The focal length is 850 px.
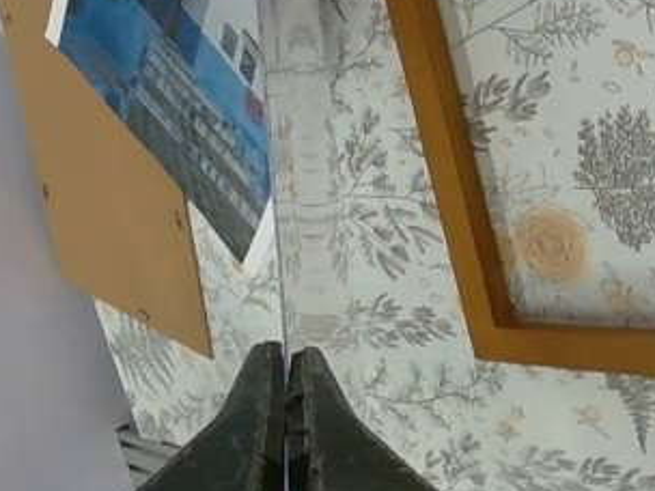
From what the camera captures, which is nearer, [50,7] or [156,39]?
[156,39]

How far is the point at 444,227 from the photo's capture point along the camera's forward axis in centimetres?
44.1

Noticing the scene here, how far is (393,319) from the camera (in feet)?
1.735

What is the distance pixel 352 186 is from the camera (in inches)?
20.45

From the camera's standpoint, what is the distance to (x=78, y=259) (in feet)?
2.915

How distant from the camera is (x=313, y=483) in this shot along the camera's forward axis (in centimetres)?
8.6

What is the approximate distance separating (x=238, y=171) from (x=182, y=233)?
0.116 meters

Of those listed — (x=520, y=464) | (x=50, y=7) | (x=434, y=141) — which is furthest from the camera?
(x=50, y=7)

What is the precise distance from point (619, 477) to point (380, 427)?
0.185 metres

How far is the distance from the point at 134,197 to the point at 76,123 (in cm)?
10.3

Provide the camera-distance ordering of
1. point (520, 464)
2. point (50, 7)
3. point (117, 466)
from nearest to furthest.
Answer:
point (520, 464) → point (50, 7) → point (117, 466)

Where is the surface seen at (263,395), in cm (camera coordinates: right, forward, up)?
(-0.9, 11.5, -2.1)

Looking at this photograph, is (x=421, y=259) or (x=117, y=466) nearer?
(x=421, y=259)

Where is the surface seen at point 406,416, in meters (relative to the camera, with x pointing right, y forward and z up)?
(0.051, 0.551, -0.112)

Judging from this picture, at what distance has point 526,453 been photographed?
478mm

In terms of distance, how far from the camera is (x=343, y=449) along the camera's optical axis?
0.313 feet

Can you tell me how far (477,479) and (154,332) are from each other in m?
0.393

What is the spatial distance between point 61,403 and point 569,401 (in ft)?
2.183

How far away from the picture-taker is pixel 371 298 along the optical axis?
1.766ft

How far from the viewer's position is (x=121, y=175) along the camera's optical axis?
74.6 centimetres

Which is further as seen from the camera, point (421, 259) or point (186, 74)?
point (186, 74)

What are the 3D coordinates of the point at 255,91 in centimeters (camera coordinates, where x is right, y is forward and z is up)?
(-4.8, 56.1, 10.2)

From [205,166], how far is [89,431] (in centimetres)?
46.2
